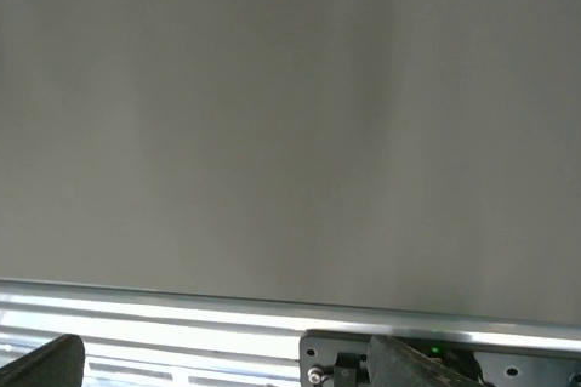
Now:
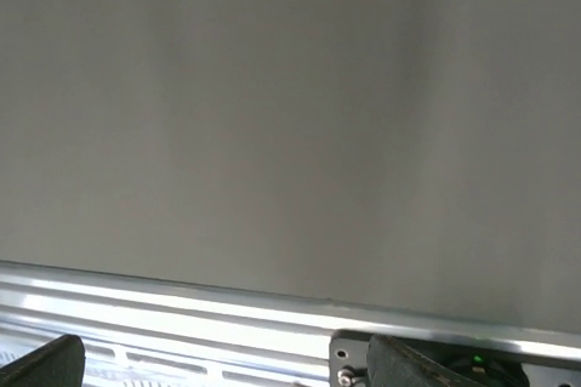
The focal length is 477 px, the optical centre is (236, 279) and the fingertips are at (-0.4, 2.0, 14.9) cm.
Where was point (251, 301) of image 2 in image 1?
[225, 307]
